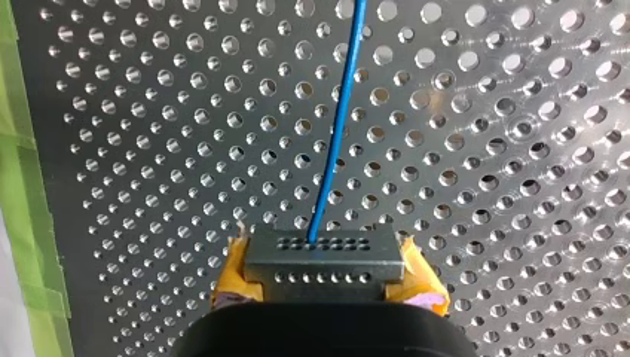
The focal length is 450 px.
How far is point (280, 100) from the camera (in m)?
0.242
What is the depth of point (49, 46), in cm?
26.0
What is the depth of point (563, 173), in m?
0.225
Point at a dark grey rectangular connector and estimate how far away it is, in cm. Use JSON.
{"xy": [338, 269], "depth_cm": 11.6}
